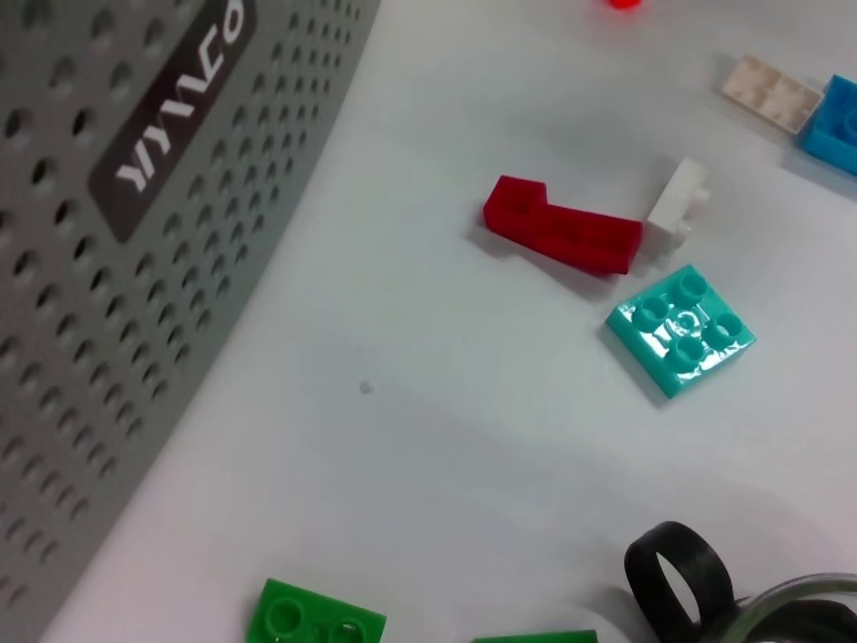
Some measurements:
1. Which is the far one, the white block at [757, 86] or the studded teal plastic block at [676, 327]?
white block
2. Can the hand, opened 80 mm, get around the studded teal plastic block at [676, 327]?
Yes
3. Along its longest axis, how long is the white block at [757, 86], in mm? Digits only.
32
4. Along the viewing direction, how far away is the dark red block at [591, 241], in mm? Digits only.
259
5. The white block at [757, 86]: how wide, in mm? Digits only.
16
